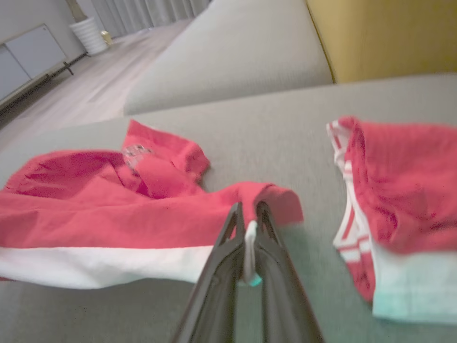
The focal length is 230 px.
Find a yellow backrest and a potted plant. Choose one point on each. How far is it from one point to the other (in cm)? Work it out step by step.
Yellow backrest: at (389, 38), depth: about 40.3 cm
Potted plant: at (86, 31), depth: about 273.9 cm
Gap across the image: about 273.4 cm
Depth gap = 273.9 - 40.3 = 233.6 cm
Straight-line distance = sqrt(gap across the image^2 + depth gap^2) = sqrt(273.4^2 + 233.6^2) = 359.6 cm
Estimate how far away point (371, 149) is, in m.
0.192
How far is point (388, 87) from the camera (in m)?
0.336
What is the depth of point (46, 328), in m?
0.197
